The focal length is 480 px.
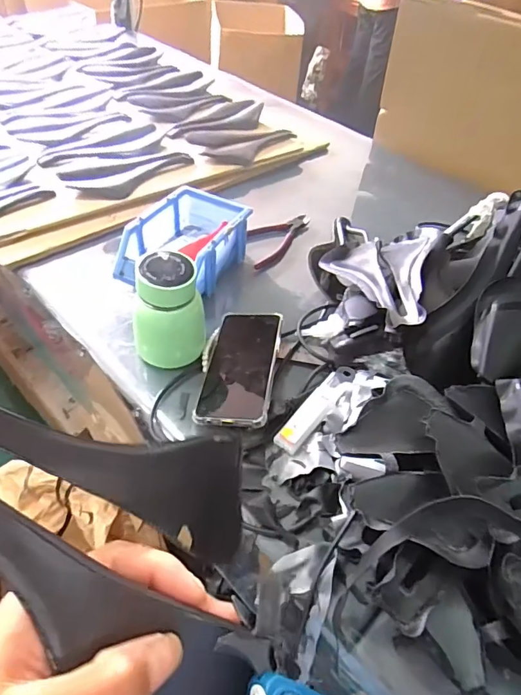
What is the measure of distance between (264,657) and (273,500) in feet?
0.831

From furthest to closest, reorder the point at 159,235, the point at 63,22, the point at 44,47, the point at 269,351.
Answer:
1. the point at 63,22
2. the point at 44,47
3. the point at 159,235
4. the point at 269,351

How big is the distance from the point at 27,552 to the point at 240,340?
0.400 m

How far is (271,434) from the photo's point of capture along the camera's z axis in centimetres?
49.7

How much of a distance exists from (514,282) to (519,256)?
0.085ft

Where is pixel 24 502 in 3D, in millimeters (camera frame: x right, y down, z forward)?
(-513, 338, 1038)

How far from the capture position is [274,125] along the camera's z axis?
1.033m

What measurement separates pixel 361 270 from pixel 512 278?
181 mm

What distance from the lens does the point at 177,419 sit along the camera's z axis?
0.512 m

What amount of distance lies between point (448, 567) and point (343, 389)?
0.211m

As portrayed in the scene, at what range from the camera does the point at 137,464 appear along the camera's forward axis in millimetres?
227

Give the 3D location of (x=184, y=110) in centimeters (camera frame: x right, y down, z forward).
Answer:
(-16.5, -51.9, 104.4)

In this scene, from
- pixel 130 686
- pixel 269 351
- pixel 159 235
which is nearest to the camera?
pixel 130 686

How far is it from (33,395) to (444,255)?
1.265m

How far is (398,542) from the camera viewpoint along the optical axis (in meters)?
0.348

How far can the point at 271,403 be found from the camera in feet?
1.686

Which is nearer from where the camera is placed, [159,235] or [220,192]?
[159,235]

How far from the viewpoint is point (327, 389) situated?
52.9 cm

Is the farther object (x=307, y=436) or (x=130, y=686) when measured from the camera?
(x=307, y=436)

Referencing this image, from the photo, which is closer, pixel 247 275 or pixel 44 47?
pixel 247 275

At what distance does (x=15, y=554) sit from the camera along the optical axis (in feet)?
0.573

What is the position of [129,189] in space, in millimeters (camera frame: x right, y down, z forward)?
(-217, -262, 791)

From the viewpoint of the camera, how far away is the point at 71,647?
181 mm
